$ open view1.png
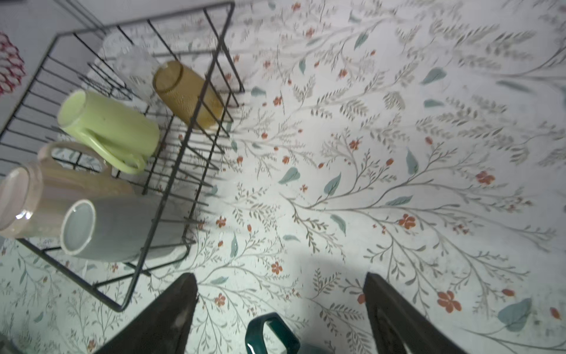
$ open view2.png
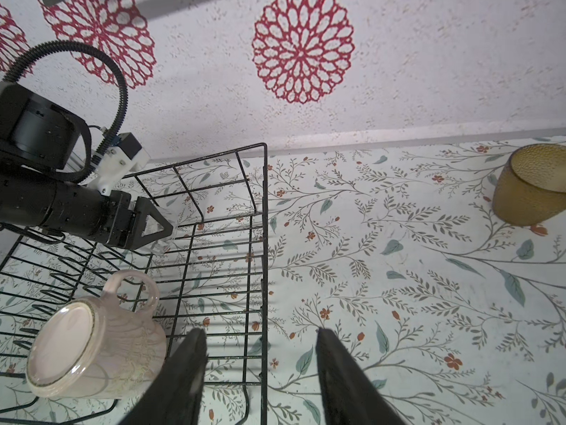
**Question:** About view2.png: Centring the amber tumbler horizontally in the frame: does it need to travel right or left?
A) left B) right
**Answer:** A) left

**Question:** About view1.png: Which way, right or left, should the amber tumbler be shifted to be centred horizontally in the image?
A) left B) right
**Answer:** B) right

